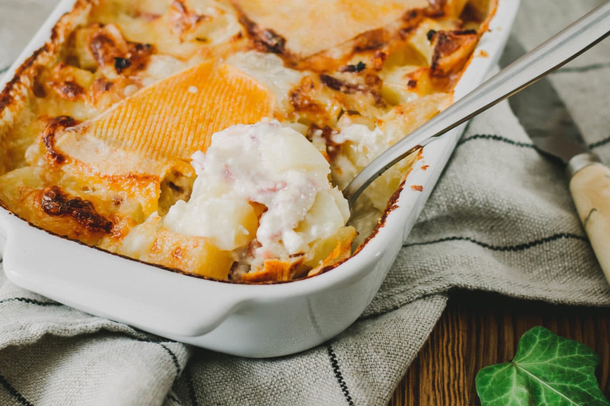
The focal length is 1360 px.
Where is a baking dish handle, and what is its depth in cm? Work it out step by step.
Location: (117, 284)
Edge pixels: (4, 251), (230, 315)
Size in the image = √((230 − 4)² + (315 − 251)²) = 235 px
True size ≈ 9.2 cm
Distance = focal length × true size ÷ size in the image = 1360 × 9.2 ÷ 235 = 53.2 cm
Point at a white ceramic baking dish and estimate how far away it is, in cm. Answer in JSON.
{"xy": [214, 299], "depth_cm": 52.1}
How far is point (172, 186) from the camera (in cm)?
58.2
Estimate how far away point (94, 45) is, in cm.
62.8
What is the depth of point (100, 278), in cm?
53.1
